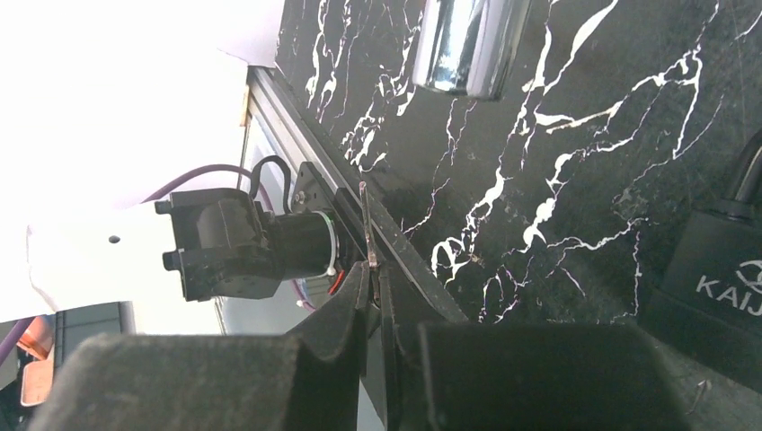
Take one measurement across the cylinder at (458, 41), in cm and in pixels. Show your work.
True size ≈ 2.3 cm
Edge pixels: (420, 34), (516, 52)
Apparent size = √((516 - 420)² + (52 - 34)²) = 98 px
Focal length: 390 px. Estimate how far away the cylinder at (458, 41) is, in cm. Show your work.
Depth = focal length × true size / apparent size = 390 × 2.3 / 98 = 9.2 cm
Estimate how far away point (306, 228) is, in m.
0.354
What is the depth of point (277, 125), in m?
0.507
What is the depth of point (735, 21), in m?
0.136
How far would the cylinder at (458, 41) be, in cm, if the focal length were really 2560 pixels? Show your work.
Depth = focal length × true size / apparent size = 2560 × 2.3 / 98 = 60.1 cm
